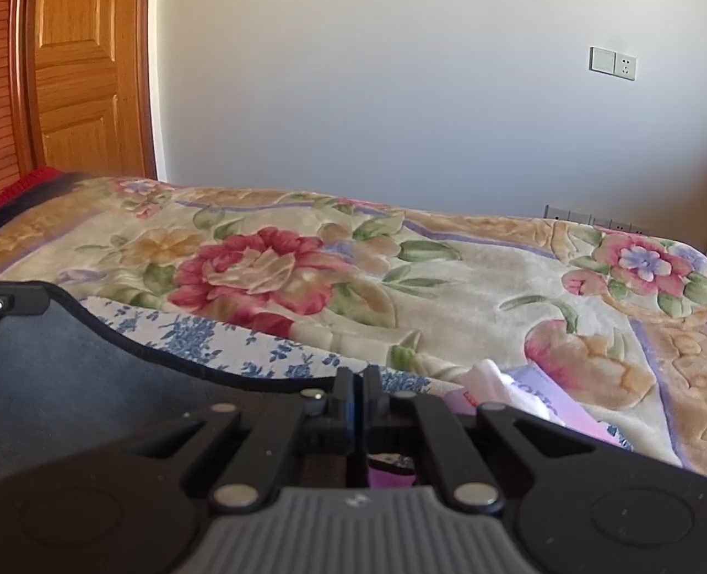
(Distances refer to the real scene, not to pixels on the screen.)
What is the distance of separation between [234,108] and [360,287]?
134.4 cm

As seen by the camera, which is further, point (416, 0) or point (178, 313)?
point (416, 0)

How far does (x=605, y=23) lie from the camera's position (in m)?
0.942

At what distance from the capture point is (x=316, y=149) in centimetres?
151.7

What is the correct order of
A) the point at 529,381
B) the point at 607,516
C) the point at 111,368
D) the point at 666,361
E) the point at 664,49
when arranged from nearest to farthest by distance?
the point at 607,516 < the point at 111,368 < the point at 529,381 < the point at 666,361 < the point at 664,49

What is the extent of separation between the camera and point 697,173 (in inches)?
40.42

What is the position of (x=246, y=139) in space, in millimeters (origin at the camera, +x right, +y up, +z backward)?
(-452, 616, -1594)

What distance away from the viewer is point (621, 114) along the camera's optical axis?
1066 mm

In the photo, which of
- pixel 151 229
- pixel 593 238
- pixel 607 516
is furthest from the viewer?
pixel 151 229

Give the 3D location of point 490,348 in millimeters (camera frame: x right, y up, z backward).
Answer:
(148, -67, -422)

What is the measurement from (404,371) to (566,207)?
1.209 meters

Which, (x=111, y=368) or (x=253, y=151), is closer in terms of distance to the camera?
(x=111, y=368)

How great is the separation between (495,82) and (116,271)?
1.240 metres

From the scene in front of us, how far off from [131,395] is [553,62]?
4.677 feet

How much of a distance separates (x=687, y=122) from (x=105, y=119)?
2260 mm

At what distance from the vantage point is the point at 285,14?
4.216ft

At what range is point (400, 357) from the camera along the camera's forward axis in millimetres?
392

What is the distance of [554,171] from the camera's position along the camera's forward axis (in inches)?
49.20

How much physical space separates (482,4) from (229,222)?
1.103 m

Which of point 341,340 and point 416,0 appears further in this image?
point 416,0

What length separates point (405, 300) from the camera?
51.1 cm

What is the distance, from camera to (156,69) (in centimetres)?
154.7

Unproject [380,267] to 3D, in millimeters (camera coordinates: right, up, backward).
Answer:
(39, 28, -591)
